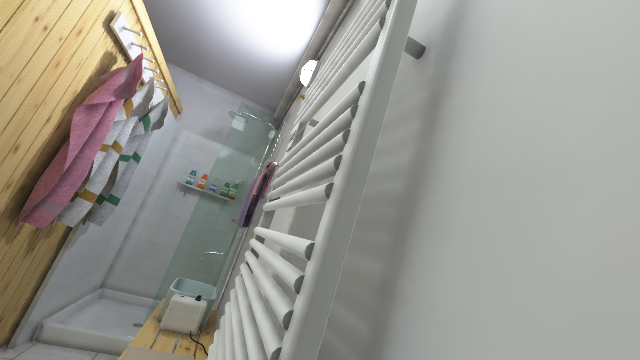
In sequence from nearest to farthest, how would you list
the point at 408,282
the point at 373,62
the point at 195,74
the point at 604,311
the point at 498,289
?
the point at 604,311 → the point at 498,289 → the point at 408,282 → the point at 373,62 → the point at 195,74

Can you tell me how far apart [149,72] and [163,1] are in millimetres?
716

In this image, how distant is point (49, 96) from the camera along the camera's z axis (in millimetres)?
1102

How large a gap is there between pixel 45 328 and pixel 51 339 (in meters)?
0.077

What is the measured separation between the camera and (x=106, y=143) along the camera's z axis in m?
1.487

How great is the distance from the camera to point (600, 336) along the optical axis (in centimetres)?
14.1

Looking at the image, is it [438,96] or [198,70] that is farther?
[198,70]

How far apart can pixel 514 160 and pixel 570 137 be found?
40 mm

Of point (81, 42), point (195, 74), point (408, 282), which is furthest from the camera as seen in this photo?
point (195, 74)

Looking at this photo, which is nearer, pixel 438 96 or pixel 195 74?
pixel 438 96

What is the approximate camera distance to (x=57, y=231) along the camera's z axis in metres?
1.539

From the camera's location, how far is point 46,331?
1614mm

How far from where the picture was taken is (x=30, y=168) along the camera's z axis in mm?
1157

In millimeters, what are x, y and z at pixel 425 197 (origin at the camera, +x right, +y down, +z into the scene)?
(125, 21, 310)

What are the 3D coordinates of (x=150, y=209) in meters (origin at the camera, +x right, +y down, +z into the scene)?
(-1.712, 0.298, 2.650)

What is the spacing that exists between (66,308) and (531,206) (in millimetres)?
2728

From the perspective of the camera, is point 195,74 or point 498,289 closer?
point 498,289

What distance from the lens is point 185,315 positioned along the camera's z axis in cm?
131.6

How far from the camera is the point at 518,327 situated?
0.177 metres

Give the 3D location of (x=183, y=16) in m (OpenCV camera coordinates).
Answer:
(-1.100, -1.318, 2.115)

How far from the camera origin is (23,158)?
43.29 inches

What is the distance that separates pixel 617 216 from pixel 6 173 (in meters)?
1.685

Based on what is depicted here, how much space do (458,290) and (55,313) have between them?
2629mm
